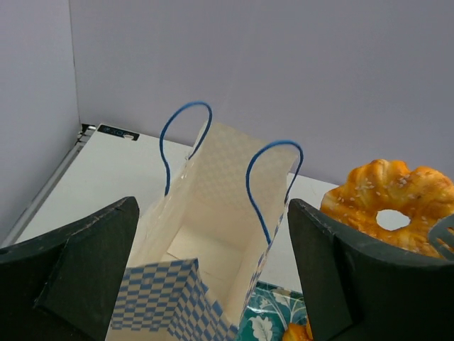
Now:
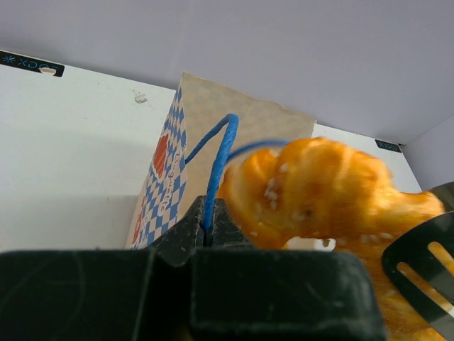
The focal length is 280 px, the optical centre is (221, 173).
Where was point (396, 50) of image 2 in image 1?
[399, 120]
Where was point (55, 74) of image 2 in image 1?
[133, 139]
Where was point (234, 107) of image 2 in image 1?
[241, 146]
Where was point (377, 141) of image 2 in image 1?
hidden
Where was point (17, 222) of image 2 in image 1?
hidden
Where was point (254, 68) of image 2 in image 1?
[278, 135]
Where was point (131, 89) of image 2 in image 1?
[183, 150]
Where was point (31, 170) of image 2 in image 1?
[107, 197]
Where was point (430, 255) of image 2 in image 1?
moved
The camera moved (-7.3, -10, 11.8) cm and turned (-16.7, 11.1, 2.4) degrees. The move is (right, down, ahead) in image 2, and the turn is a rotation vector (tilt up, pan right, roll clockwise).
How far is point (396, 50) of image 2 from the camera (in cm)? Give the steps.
In image 1: (399, 120)
Lens distortion: small
With the camera's turn undone = (399, 120) rotated by (16.7, -11.1, -2.4) degrees = (340, 31)
Parallax in x = 340 − 396 = -56 px
Pixels from centre = 340 − 221 = 119 px
Depth = (focal length × move right − pixels from centre × move ahead) ÷ parallax = (280 × (-7.3) − 119 × 11.8) ÷ (-56) = (-2044 − 1404.2) ÷ (-56) = -3448.2 ÷ (-56) = 61.6 cm
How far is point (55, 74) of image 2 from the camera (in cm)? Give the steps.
In image 1: (133, 139)
Lens distortion: small
With the camera's turn undone = (133, 139) rotated by (16.7, -11.1, -2.4) degrees = (54, 49)
Parallax in y = 49 − 74 = -25 px
Pixels from centre = 49 − 173 = -124 px
Depth = (focal length × move down − pixels from centre × move ahead) ÷ parallax = (280 × (-10) − (-124) × 11.8) ÷ (-25) = (-2800 − (-1463.2)) ÷ (-25) = -1336.8 ÷ (-25) = 53.5 cm
